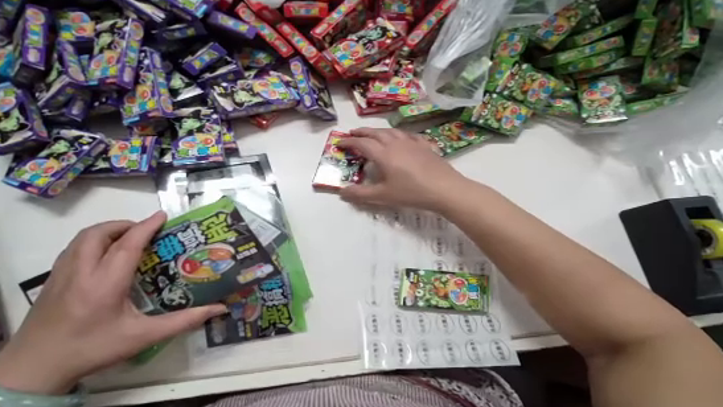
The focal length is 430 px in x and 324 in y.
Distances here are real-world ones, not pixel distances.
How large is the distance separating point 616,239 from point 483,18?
0.34m

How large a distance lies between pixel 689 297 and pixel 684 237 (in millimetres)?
78

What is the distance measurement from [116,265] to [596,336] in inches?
13.05

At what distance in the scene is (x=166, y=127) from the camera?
41.2 cm

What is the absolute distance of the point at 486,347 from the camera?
1.252ft

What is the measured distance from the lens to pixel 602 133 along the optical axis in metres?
0.50

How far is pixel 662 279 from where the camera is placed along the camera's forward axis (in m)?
0.43

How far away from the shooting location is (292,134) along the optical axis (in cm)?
45.4

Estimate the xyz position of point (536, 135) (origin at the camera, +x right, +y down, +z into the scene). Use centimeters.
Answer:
(20.8, -10.8, 50.1)

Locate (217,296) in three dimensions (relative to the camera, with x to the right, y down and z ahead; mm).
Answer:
(-102, 87, 307)

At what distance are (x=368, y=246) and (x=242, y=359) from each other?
168 millimetres

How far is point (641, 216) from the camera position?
0.45 m

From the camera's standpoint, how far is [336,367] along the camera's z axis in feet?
1.19

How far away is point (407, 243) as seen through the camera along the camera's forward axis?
1.382ft

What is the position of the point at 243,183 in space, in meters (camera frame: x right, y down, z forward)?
(-0.116, -0.026, 0.420)

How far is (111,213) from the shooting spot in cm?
40.0
